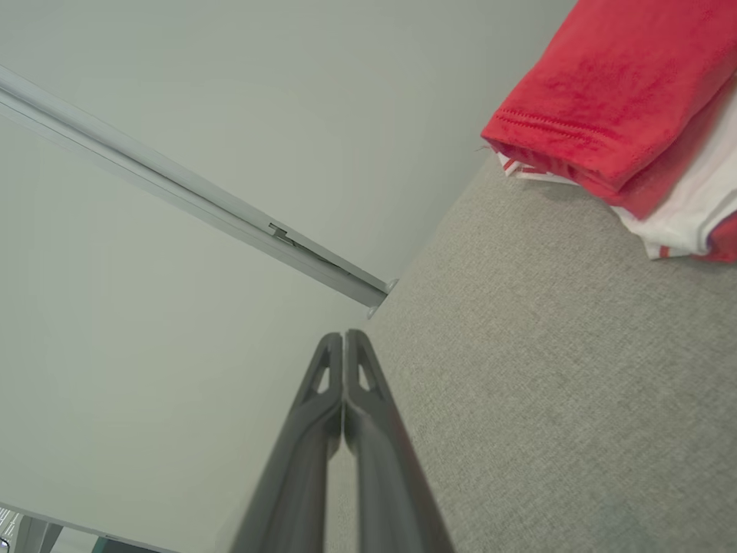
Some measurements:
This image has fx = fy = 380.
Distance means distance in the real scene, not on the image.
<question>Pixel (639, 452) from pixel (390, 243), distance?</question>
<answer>0.60 m</answer>
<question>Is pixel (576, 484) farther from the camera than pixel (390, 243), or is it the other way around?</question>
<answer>Pixel (390, 243)</answer>
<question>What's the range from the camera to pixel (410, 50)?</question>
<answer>0.61 m</answer>
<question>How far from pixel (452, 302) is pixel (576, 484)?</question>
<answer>0.16 m</answer>
